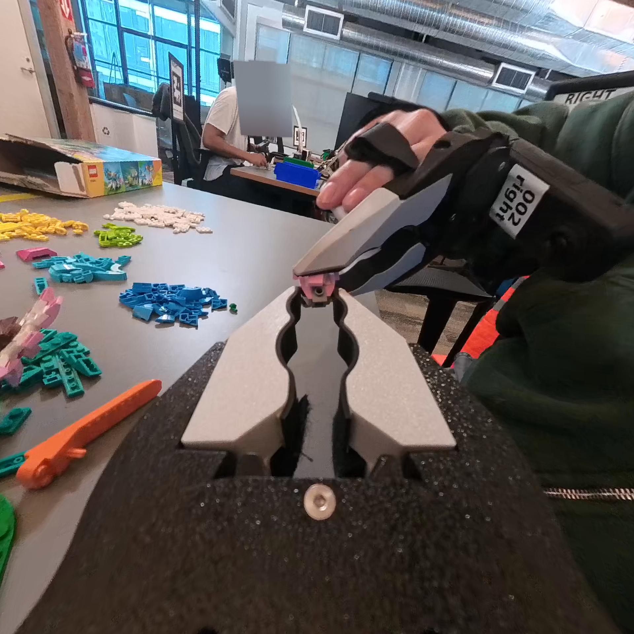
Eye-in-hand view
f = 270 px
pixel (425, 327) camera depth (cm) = 54.9
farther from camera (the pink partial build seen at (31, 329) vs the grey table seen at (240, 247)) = grey table
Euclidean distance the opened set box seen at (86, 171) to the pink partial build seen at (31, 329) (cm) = 49.7
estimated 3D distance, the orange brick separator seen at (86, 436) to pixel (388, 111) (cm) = 35.0
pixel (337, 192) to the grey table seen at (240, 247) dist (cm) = 33.5
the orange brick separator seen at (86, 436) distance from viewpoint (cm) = 14.4
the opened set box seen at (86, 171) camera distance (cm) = 47.0
